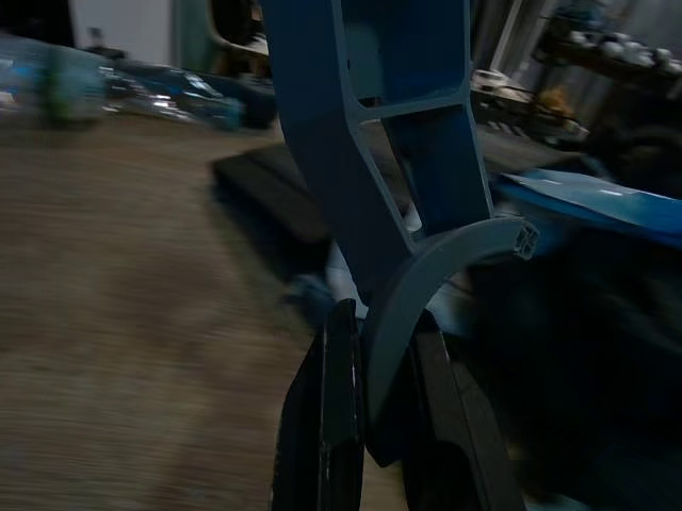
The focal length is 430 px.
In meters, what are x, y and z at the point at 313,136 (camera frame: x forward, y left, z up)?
(0.093, 0.006, 0.024)

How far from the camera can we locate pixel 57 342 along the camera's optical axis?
0.560ft

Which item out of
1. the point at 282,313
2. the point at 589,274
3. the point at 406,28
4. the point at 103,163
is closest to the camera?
the point at 406,28

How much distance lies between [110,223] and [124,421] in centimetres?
13.6

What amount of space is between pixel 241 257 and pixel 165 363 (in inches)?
3.25

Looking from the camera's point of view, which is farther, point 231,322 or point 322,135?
point 231,322

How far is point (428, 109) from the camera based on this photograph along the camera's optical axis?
11.2cm

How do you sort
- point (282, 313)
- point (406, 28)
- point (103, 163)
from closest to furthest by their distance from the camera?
point (406, 28) < point (282, 313) < point (103, 163)

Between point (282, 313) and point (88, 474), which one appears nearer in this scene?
point (88, 474)

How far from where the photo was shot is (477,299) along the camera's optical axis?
202 millimetres

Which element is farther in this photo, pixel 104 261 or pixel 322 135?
pixel 104 261

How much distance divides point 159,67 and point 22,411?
0.331m

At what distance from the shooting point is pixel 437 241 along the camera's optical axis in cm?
8.9

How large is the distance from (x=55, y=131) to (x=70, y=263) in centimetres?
17.3

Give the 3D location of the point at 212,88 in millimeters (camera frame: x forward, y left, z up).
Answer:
(410, 122, 152)

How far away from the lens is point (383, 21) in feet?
0.379

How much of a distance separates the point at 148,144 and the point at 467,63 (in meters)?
0.307

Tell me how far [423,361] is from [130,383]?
0.130 metres

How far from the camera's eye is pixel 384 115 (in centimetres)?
9.4

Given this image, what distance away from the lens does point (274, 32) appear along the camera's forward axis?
3.67 inches

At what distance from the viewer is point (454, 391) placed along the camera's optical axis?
72mm

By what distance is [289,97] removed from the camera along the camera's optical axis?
9.4cm

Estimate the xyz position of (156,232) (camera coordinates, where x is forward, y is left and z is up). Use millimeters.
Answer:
(248, 106, 10)
